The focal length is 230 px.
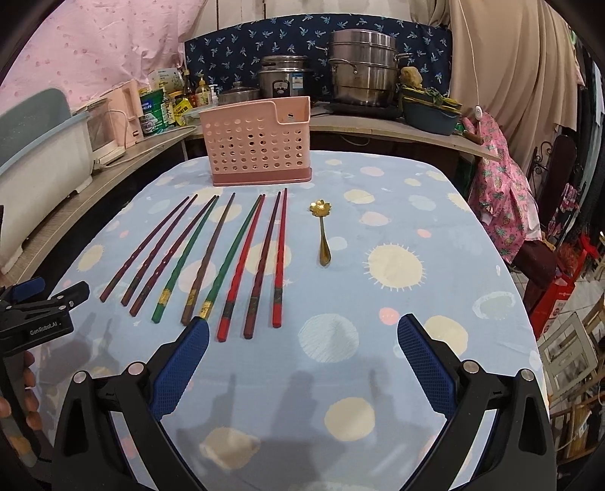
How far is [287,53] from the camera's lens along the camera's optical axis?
861mm

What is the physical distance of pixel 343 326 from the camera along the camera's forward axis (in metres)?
0.191

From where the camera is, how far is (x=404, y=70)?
0.689 meters

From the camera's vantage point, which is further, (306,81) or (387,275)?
(306,81)

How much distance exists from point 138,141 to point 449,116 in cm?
109.3

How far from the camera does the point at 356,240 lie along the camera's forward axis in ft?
0.890

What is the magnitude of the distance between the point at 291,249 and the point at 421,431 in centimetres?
22.3

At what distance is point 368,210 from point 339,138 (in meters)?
0.502

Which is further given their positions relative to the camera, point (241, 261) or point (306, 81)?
point (306, 81)

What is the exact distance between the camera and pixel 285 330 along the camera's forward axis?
0.191m

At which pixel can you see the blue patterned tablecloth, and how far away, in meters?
[435, 227], 0.287 meters

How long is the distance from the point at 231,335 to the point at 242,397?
2.28 inches

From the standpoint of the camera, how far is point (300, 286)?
0.742ft

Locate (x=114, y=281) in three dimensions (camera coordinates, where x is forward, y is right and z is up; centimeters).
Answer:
(23.3, -25.0, -3.6)

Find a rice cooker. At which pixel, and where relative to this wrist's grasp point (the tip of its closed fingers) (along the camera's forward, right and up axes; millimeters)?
(284, 81), offset (633, -83, 736)

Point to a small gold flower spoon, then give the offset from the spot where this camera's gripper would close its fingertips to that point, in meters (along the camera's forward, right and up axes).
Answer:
(323, 232), offset (0.156, 0.023, 0.062)

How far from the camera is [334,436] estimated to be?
0.124 meters

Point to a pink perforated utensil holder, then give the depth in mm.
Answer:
(257,145), 352 mm

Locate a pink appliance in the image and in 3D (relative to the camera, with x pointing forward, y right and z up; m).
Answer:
(125,117), at (0.520, -0.612, 0.466)

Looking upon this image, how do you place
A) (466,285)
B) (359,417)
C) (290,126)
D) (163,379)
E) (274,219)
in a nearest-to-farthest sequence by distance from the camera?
(163,379), (359,417), (466,285), (274,219), (290,126)

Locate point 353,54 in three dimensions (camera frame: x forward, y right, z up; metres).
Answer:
(0.597, 0.177, 0.710)

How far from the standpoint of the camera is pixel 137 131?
59.7 cm
